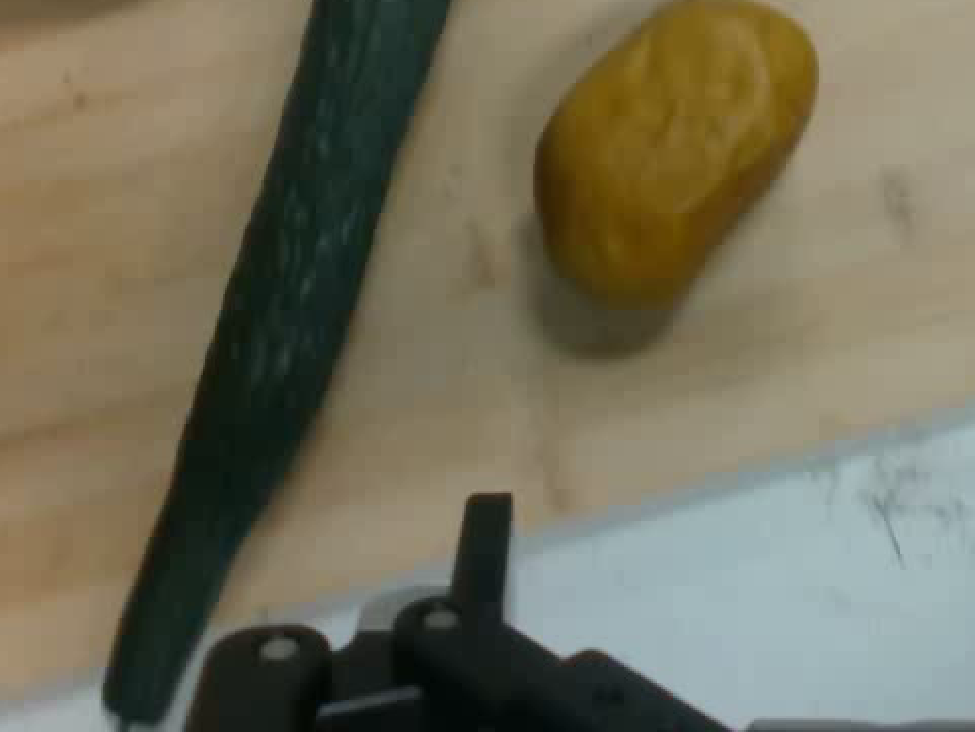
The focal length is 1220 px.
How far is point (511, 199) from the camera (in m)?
0.367
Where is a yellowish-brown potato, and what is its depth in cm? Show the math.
Pixel: (682, 126)
Edge pixels: (561, 272), (773, 10)
Size in the image = √((773 − 561)² + (272 − 10)²) = 337 px
Physical size ≈ 8.9 cm
Depth = focal length × physical size / size in the image = 1220 × 8.9 / 337 = 32.2 cm
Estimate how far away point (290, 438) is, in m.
0.339
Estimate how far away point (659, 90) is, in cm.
31.8
